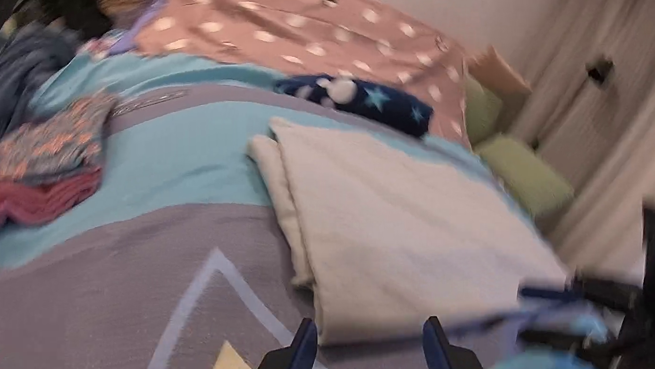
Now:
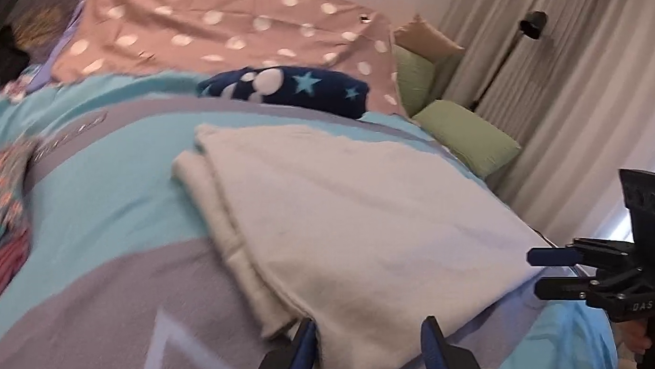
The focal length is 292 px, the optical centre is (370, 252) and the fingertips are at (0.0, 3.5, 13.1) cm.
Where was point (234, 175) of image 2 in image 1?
[299, 163]
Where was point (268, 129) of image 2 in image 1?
[336, 133]
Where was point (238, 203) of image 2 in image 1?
[299, 185]
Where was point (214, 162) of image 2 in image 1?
[284, 149]
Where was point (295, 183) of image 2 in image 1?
[351, 180]
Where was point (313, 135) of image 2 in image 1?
[375, 145]
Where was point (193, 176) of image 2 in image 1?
[265, 156]
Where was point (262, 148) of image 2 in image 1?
[328, 147]
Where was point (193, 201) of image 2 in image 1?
[262, 175]
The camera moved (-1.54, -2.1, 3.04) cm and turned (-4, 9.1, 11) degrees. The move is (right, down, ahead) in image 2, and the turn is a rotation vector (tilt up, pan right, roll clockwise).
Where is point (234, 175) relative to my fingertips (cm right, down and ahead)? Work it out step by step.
Match in image 1: (299, 163)
Lens distortion: too large to triangulate
Estimated depth ≈ 19.1 cm
Right of the camera ≈ -9.9 cm
Down from the camera ≈ -5.5 cm
From the fingertips = (right, down, depth) − fingertips = (-9.9, -5.5, 19.1) − (0.0, 3.5, 13.1) = (-9.9, -9.0, 6.0) cm
Between the fingers? no
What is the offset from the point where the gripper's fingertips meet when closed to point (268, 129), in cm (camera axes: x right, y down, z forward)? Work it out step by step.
Match in image 1: (336, 133)
Lens distortion: too large to triangulate
Estimated depth ≈ 28.8 cm
Right of the camera ≈ -11.2 cm
Down from the camera ≈ -13.5 cm
From the fingertips = (right, down, depth) − fingertips = (-11.2, -13.5, 28.8) − (0.0, 3.5, 13.1) = (-11.2, -17.0, 15.7) cm
Between the fingers? no
